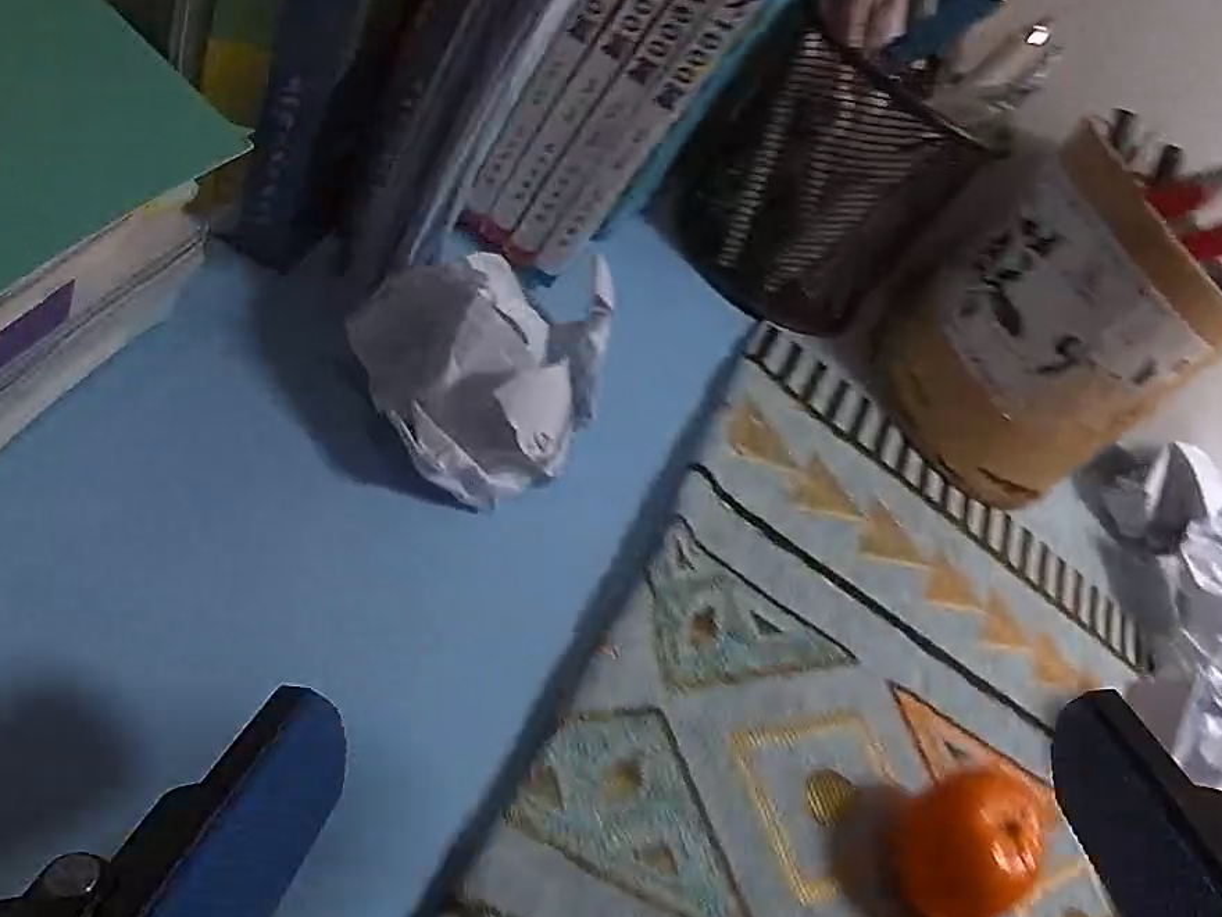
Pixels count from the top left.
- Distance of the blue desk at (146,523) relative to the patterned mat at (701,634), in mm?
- About 129 mm
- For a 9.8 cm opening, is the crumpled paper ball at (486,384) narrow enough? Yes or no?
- Yes
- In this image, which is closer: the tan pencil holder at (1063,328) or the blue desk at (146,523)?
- The blue desk
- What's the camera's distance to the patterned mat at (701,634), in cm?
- About 20.3 cm
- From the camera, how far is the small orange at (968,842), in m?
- About 0.171 m
